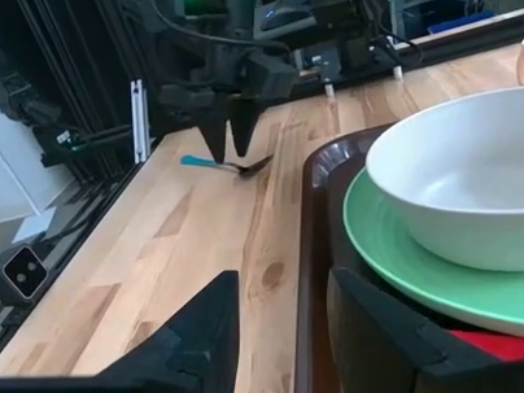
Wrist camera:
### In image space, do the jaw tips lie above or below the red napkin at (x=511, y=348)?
above

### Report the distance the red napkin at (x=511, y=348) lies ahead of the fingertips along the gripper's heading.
roughly 7.5 cm

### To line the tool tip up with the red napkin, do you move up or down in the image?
down

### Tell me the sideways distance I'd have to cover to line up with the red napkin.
12.3 cm right

